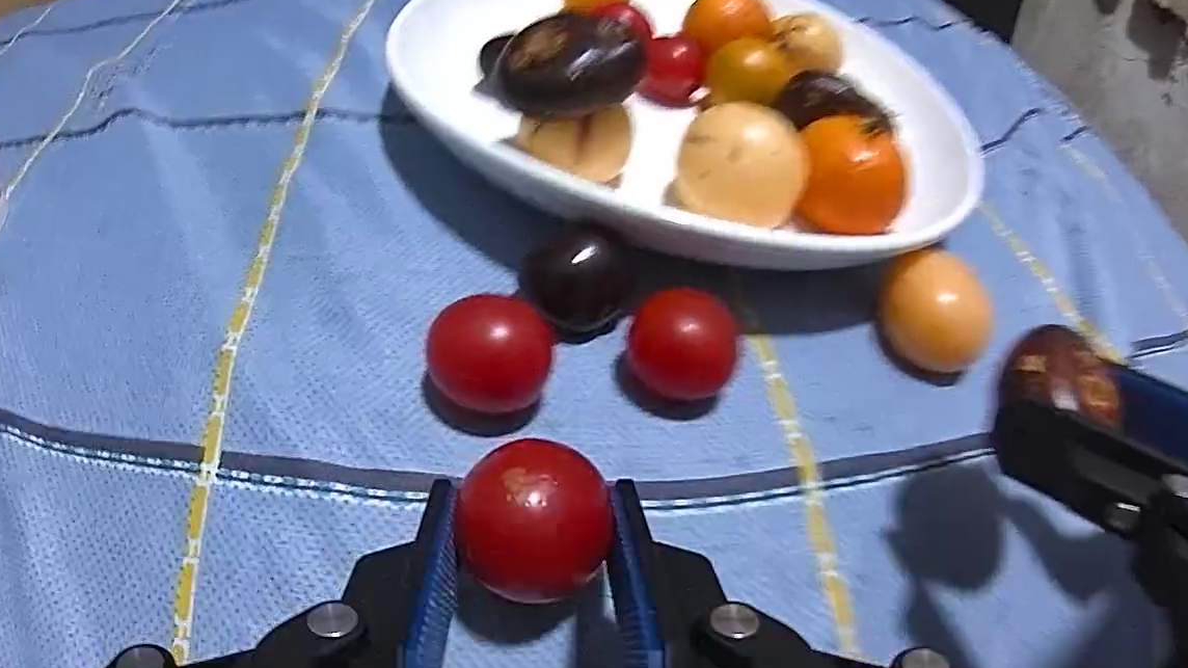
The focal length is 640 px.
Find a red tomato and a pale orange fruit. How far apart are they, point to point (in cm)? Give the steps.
Red tomato: at (534, 518), depth: about 10.4 cm
Pale orange fruit: at (936, 308), depth: about 16.9 cm
Difference across the image: about 13.2 cm
Depth difference = 16.9 - 10.4 = 6.5 cm
Total distance = sqrt(difference across the image^2 + depth difference^2) = sqrt(13.2^2 + 6.5^2) = 14.7 cm
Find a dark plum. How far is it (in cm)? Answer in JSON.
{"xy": [578, 276], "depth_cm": 17.3}
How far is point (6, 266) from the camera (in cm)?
19.1
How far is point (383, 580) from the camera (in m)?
0.09
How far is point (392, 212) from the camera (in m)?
0.21
